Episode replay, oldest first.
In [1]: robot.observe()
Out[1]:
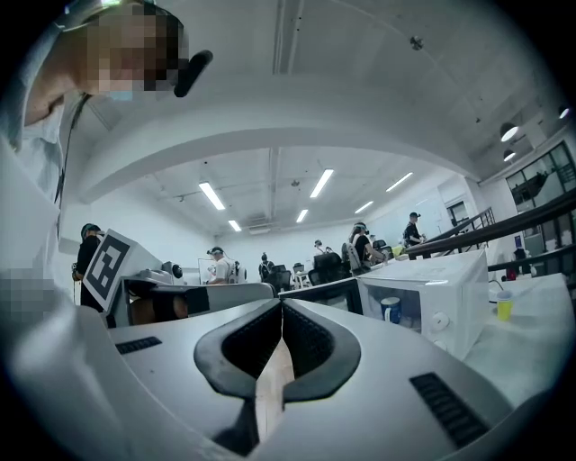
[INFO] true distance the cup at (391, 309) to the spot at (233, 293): 0.53 m
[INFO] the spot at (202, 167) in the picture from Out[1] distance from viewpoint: 2.44 m
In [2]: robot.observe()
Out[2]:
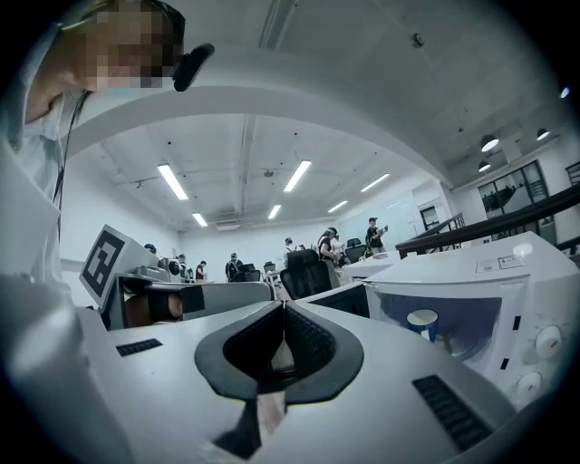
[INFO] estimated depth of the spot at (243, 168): 2.96 m
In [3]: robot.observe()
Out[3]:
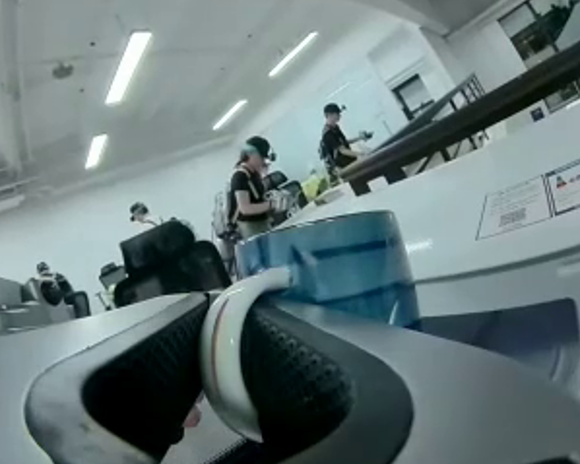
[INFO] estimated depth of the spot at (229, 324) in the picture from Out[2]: 0.07 m
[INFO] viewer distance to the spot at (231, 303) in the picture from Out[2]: 0.09 m
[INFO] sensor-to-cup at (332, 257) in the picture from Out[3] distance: 0.11 m
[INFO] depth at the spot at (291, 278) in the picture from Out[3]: 0.11 m
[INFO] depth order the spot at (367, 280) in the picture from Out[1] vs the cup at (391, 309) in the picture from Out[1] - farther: the spot at (367, 280) in the picture from Out[1]
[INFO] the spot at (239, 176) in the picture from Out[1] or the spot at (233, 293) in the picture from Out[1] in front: the spot at (233, 293) in the picture from Out[1]
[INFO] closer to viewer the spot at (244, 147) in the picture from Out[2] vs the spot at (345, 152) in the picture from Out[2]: the spot at (244, 147) in the picture from Out[2]
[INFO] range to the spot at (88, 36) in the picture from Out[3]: 2.16 m
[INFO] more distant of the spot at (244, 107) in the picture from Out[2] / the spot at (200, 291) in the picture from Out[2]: the spot at (244, 107) in the picture from Out[2]
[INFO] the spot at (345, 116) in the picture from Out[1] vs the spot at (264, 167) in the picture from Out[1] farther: the spot at (264, 167) in the picture from Out[1]
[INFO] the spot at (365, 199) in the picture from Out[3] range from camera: 0.44 m
